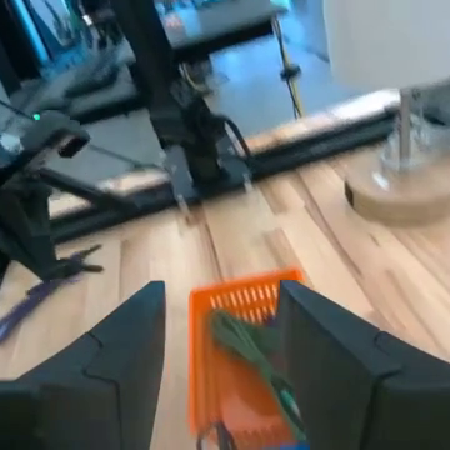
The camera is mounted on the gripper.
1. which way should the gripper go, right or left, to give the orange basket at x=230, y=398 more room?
left
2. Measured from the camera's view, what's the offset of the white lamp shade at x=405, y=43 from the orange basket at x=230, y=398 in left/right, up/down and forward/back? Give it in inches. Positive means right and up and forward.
(+6.3, +12.7, +0.1)
